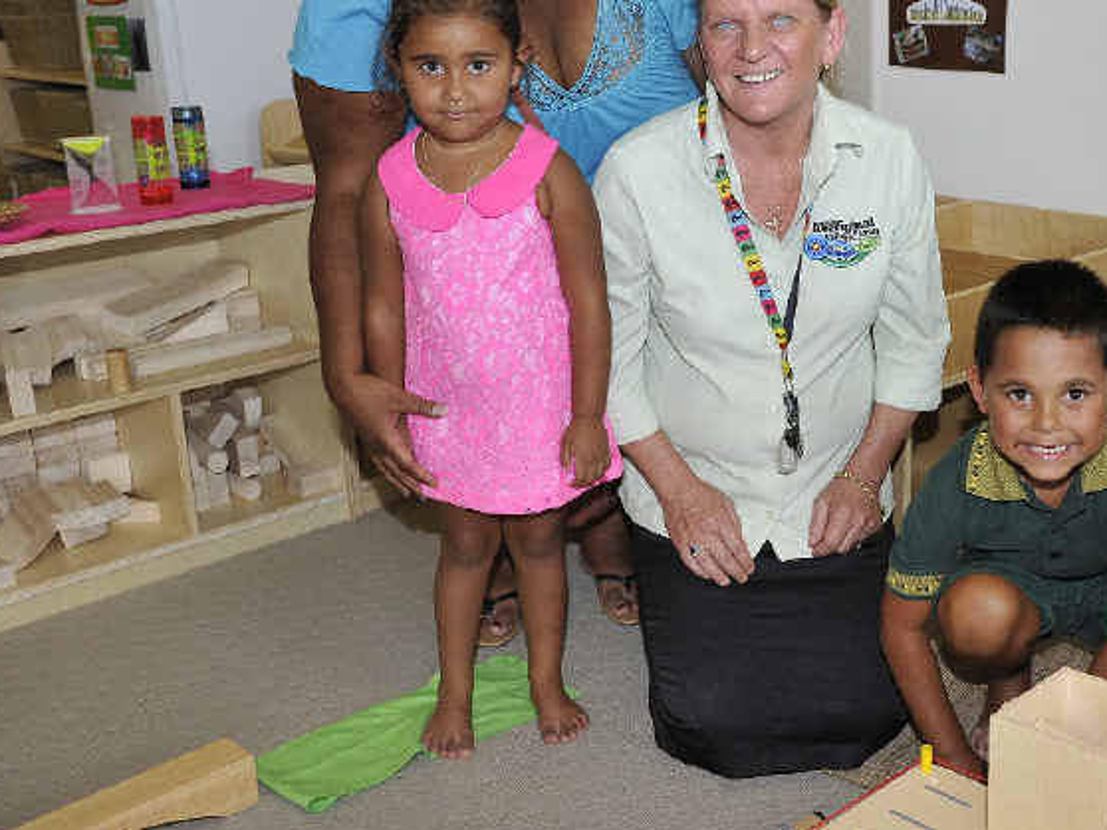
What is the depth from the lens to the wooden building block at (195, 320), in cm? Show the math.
Opposite edges: (150, 339), (228, 321)
True span across the line of sight ≈ 18.0 cm
Span in pixels = √((228 − 150)² + (339 − 321)²) = 80 px
Focal length ≈ 1450 px
Depth = focal length × true span / span in pixels = 1450 × 18.0 / 80 = 326.2 cm
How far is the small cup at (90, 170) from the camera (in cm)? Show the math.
Opposite edges: (84, 136), (97, 213)
True span across the line of sight ≈ 16.2 cm
Span in pixels = √((97 − 84)² + (213 − 136)²) = 78 px
Depth = focal length × true span / span in pixels = 1450 × 16.2 / 78 = 301.2 cm
